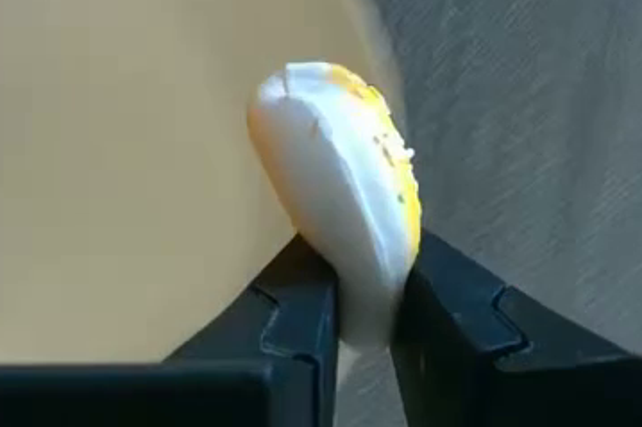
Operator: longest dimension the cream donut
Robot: 1.5 in
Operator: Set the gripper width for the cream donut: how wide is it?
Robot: 0.8 in
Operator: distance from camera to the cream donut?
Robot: 3.2 in
